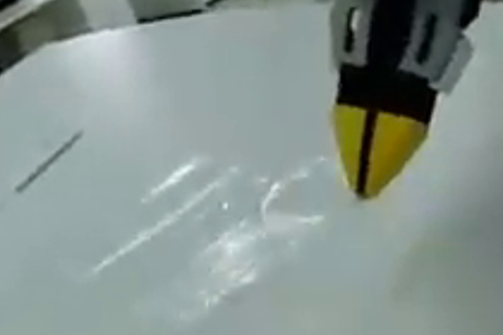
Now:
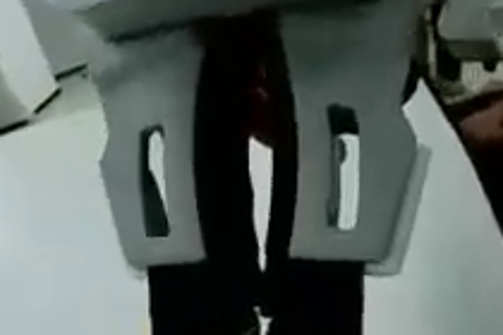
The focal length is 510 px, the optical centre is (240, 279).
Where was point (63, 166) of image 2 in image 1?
[245, 51]
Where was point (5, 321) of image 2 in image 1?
[176, 165]
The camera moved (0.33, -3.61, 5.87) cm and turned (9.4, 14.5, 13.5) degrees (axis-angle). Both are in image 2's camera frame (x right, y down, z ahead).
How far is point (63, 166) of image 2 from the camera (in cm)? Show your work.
Match in image 1: (245, 51)
Lens distortion: too large to triangulate
Depth: about 62.2 cm
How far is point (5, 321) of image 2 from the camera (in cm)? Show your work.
Match in image 1: (176, 165)
Lens distortion: too large to triangulate
Depth: about 38.9 cm
